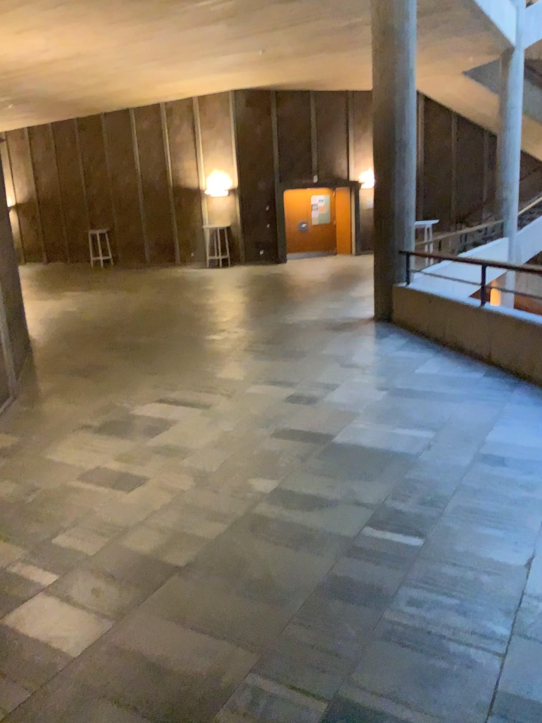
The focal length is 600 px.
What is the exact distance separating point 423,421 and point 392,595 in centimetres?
206

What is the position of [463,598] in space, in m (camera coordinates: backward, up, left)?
(-2.39, -0.98, -0.77)

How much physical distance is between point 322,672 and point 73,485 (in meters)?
2.06

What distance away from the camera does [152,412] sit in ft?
15.7

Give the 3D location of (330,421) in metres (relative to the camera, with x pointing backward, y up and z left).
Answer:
(-4.43, -0.50, -0.45)

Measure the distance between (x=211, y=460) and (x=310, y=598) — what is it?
1.53m

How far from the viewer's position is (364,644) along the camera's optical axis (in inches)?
85.8

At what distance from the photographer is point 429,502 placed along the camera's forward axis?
3.15 m

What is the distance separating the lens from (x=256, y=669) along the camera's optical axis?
2.09m

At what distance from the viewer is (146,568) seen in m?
2.72

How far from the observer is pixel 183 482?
3543mm

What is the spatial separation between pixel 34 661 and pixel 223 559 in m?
0.88

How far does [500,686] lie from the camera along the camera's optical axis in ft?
6.43

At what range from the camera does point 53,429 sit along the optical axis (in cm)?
456

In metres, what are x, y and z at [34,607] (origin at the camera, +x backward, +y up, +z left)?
(-2.47, -1.05, 0.97)

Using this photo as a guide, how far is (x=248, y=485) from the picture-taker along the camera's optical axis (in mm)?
3461

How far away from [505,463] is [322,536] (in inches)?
53.8

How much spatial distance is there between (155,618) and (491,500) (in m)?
1.82
